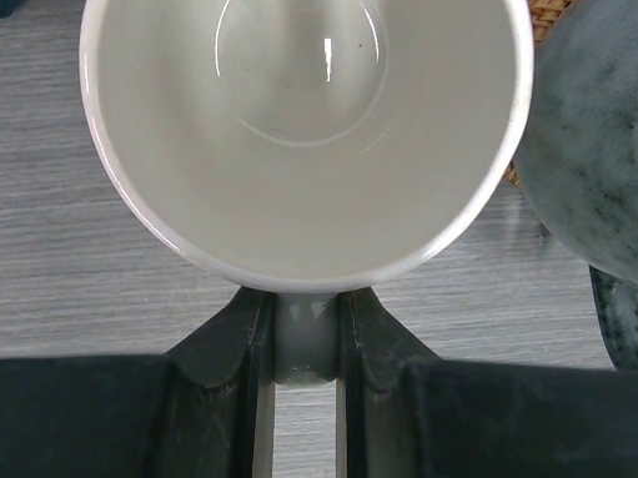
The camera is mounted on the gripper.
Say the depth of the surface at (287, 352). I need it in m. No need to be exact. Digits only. 0.12
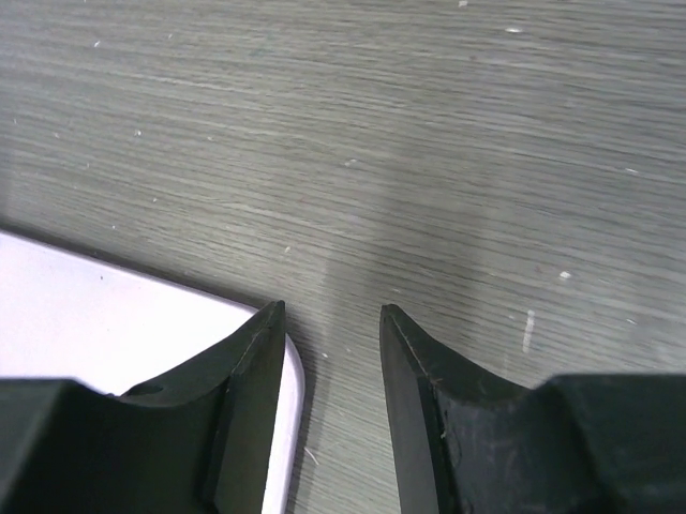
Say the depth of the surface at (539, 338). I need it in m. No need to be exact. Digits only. 0.16
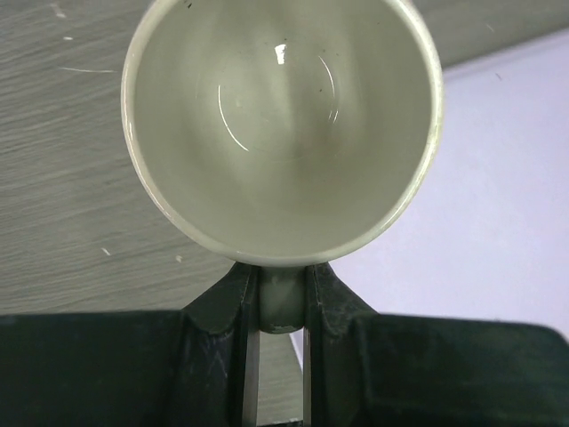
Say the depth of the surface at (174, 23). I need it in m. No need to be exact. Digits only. 0.09
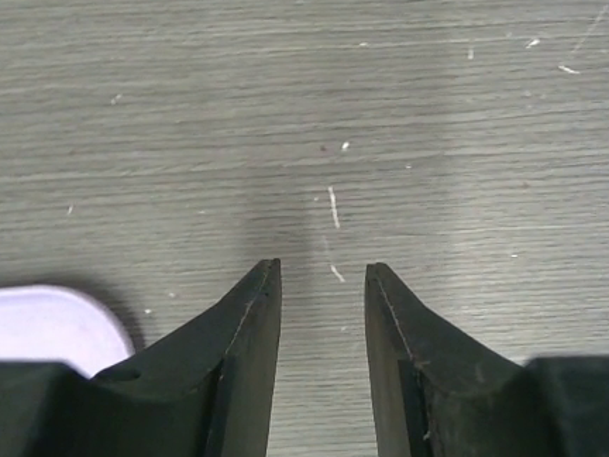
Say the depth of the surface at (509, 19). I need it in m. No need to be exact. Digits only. 0.22
